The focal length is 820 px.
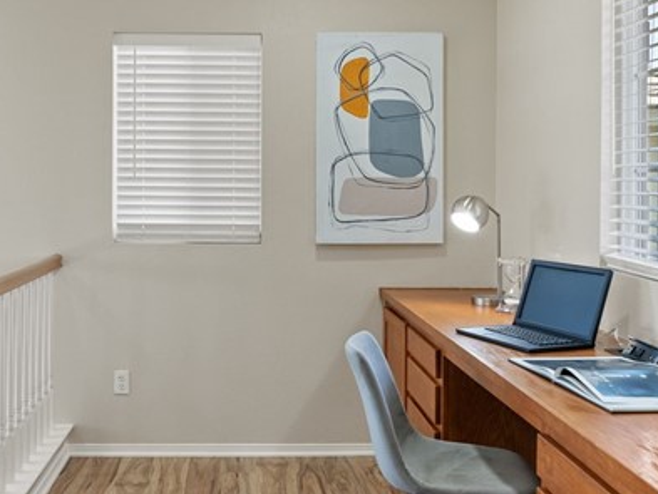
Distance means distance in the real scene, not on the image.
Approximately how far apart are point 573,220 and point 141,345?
2.04 metres

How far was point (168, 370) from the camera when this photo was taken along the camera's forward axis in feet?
13.0

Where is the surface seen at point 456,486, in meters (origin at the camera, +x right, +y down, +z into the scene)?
(0.33, 0.63, 2.28)

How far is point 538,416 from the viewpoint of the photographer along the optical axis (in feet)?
6.55

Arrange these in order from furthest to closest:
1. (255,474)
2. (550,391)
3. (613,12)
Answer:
1. (255,474)
2. (613,12)
3. (550,391)

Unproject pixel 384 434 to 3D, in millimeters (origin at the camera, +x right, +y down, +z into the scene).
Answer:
(134, 486, 2221)

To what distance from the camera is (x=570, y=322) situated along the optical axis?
2786 mm

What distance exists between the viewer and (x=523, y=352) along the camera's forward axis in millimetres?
2623

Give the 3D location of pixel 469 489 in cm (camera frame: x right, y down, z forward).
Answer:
(36, 63, 226)

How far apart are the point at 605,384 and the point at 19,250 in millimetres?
2778

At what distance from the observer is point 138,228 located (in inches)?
154

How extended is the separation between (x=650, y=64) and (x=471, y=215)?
3.39 feet

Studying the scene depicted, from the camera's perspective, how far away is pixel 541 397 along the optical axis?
2059 millimetres

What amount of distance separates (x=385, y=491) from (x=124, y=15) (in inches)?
97.5

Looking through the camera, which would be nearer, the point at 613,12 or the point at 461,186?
the point at 613,12

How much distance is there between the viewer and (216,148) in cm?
393

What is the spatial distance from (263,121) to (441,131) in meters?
0.86

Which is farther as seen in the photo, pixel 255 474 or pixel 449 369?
pixel 255 474

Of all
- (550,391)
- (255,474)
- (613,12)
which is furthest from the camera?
(255,474)

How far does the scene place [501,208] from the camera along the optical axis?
13.3ft

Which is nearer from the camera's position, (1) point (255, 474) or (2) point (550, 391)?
(2) point (550, 391)

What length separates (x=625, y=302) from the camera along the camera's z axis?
2.86 metres

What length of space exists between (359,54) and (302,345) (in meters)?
1.43
